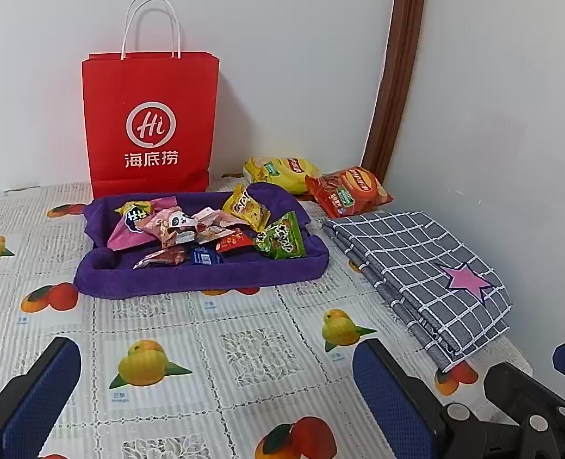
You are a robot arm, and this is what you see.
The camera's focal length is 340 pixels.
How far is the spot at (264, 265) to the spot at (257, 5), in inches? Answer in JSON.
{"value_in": 20.3}
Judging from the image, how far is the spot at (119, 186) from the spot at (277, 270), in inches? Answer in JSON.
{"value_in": 13.0}
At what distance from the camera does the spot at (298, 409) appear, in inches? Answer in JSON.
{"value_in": 12.0}
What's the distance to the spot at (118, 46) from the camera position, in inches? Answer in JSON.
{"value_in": 19.7}
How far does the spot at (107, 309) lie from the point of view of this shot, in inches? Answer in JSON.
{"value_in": 14.2}
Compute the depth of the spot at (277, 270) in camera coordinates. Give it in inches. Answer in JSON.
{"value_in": 17.8}
